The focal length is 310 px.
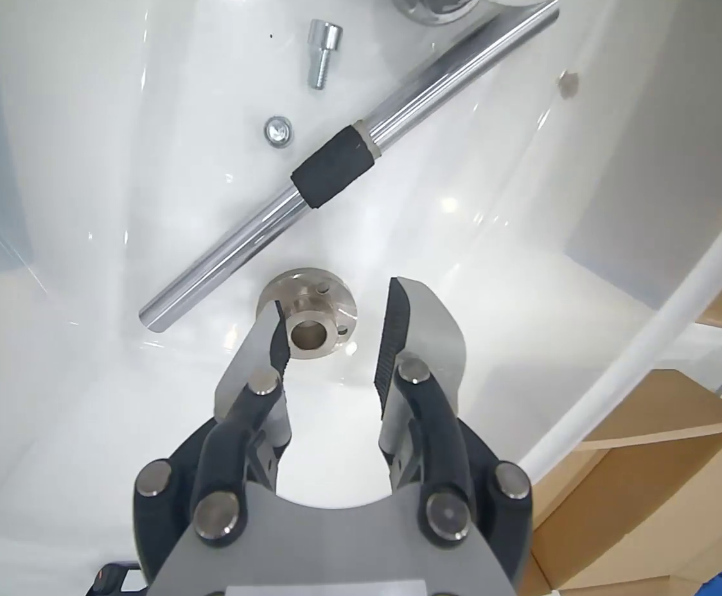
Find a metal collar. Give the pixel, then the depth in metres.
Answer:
(306, 318), 0.159 metres

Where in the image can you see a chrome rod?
(357, 155)

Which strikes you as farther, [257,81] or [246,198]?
[246,198]

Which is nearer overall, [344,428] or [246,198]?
[246,198]

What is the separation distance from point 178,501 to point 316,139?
14.2 cm

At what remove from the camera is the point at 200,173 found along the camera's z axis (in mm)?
139

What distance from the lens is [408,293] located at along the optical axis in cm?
11.2

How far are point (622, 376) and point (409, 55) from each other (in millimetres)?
154

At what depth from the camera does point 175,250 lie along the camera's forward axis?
6.14 inches

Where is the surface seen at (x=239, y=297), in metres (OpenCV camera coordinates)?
(-0.071, 0.001, 0.178)

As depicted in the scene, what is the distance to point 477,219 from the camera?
0.180 metres

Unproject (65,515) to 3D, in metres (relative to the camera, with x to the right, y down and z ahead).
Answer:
(-0.252, 0.187, 0.242)

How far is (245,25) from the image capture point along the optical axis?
113mm

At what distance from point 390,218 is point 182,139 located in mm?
108

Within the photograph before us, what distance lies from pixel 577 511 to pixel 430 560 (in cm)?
43.1

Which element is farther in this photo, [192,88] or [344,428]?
[344,428]

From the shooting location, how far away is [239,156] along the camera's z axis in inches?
5.46

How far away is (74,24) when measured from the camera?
0.326 ft

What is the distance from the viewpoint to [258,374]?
88 mm

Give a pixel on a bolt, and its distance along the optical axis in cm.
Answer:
(323, 54), 12.1 cm
